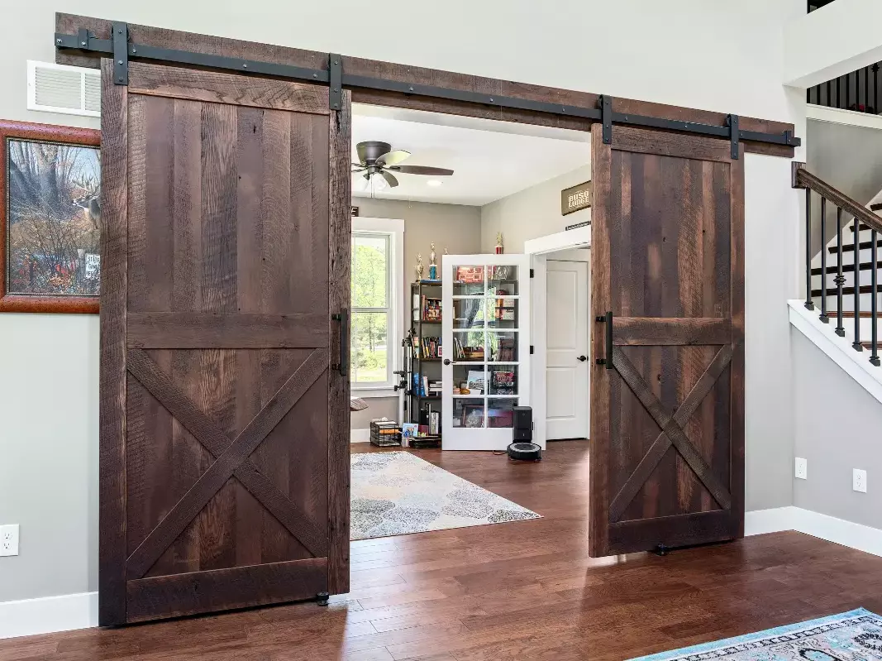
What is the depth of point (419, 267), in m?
8.078
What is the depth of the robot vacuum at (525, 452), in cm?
668.8
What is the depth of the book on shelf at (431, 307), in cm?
789.1
